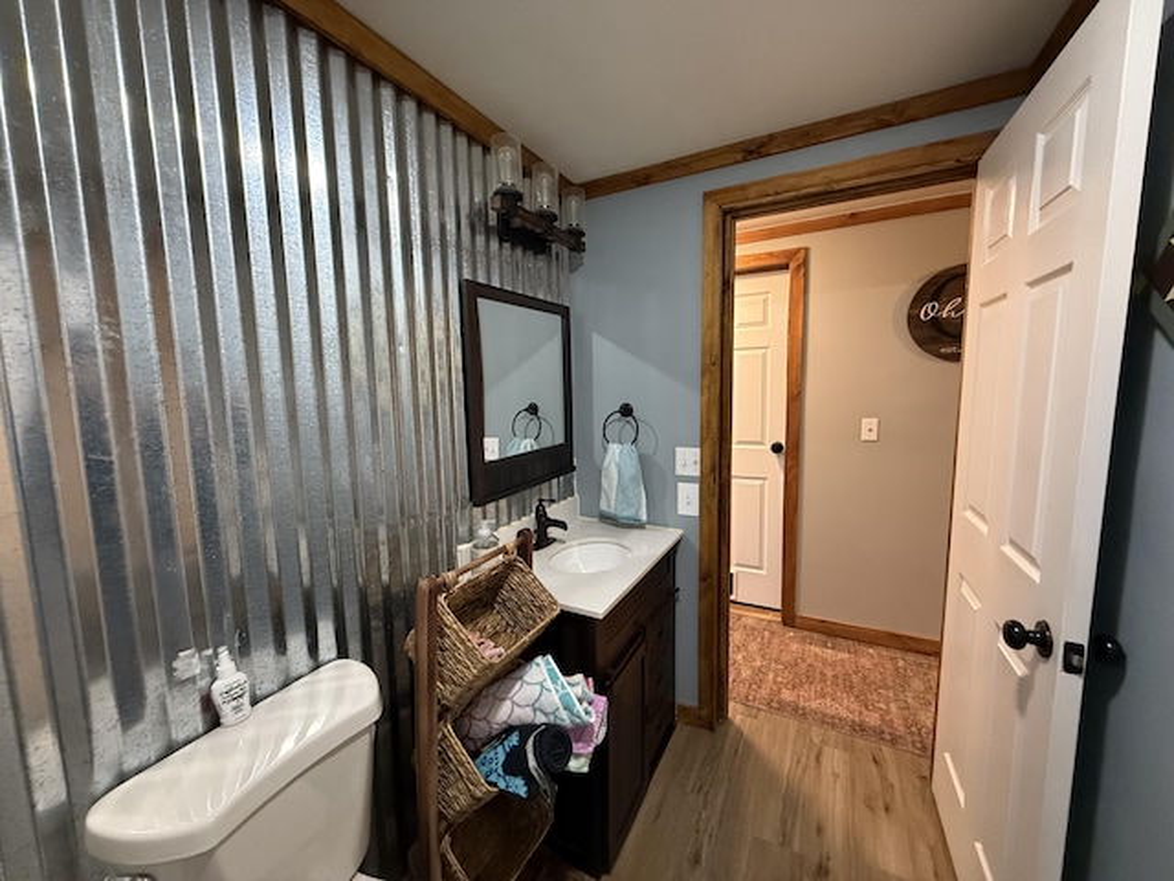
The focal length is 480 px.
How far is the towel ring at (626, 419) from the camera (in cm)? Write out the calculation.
Edge pixels: (621, 403), (621, 443)
Actual size ≈ 16.7 cm
Size in pixels = 443 - 403 = 40 px
Depth = focal length · actual size / size in pixels = 480 · 16.7 / 40 = 200.4 cm
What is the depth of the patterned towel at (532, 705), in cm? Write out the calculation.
Edge pixels: (455, 720), (587, 689)
Actual size ≈ 32.1 cm
Size in pixels = √((587 - 455)² + (720 - 689)²) = 136 px
Depth = focal length · actual size / size in pixels = 480 · 32.1 / 136 = 113.3 cm
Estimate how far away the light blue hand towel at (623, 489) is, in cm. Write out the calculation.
Edge pixels: (623, 443), (623, 525)
Actual size ≈ 33.1 cm
Size in pixels = 525 - 443 = 82 px
Depth = focal length · actual size / size in pixels = 480 · 33.1 / 82 = 193.8 cm
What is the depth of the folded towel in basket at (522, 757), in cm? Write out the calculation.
Edge pixels: (473, 759), (570, 759)
Actual size ≈ 21.2 cm
Size in pixels = 570 - 473 = 97 px
Depth = focal length · actual size / size in pixels = 480 · 21.2 / 97 = 104.9 cm
